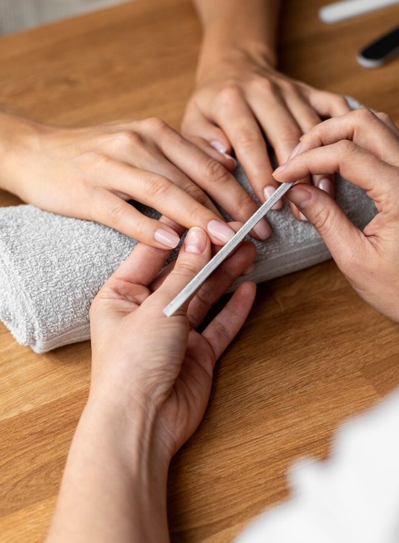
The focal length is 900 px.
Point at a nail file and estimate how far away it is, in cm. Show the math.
Position in the image: (225, 250)
Edge pixels: (166, 314), (292, 182)
Size in pixels = sqrt((292 - 166)**2 + (314 - 182)**2) = 182 px
True size ~ 11.8 cm
Depth = focal length * true size / size in pixels = 900 * 11.8 / 182 = 58.4 cm
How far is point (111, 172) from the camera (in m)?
0.650
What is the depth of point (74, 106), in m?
0.806
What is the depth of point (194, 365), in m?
0.600
